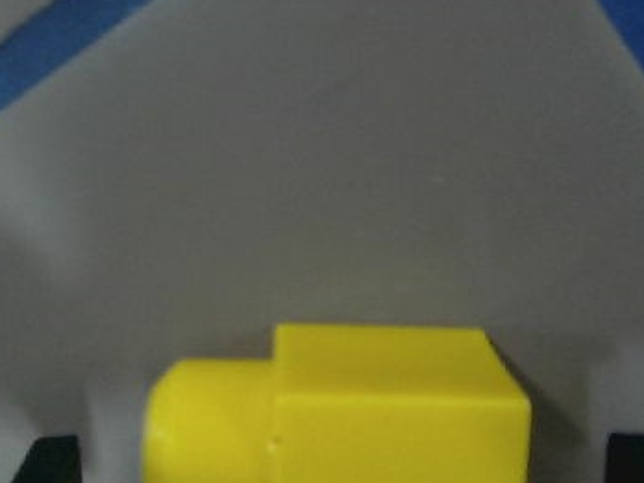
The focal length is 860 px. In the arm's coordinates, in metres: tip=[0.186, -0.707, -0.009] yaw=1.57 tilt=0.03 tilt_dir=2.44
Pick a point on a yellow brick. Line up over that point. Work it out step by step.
Yellow brick: at (358, 450)
Spot straight below the gripper: (347, 448)
Gap right in the image ≈ -0.001 m
Gap up in the image ≈ 0.015 m
Image right, in the arm's axes = (cos(yaw), sin(yaw)) = (cos(1.57), sin(1.57)) = (0.001, 1.000)
Image up, in the arm's axes = (-sin(yaw), cos(yaw)) = (-1.000, 0.001)
Move = gap right * image right + gap up * image up = -0.001 * (0.001, 1.000) + 0.015 * (-1.000, 0.001) = (-0.015, -0.001) m
Target = tip + move = (0.186, -0.707) + (-0.015, -0.001) = (0.171, -0.708) m
Distance to move = sqrt((-0.015)^2 + (-0.001)^2) = 0.015 m
Lined up before the move (within 0.02 m)? 0.015 < 0.02, so yes
